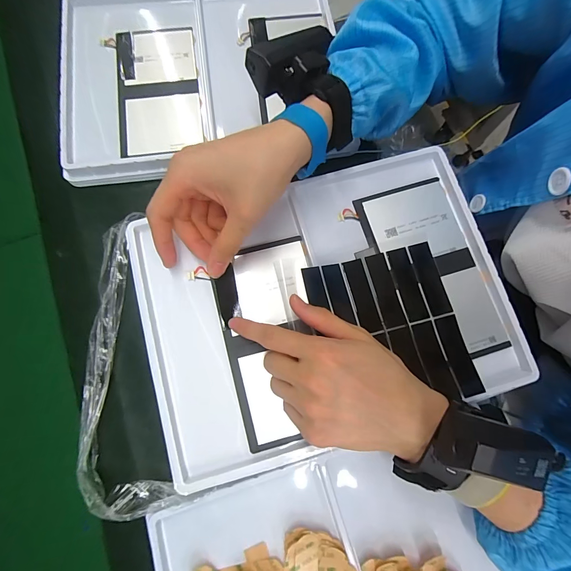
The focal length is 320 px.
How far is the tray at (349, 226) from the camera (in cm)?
30.3
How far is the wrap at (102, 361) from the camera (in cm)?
29.3
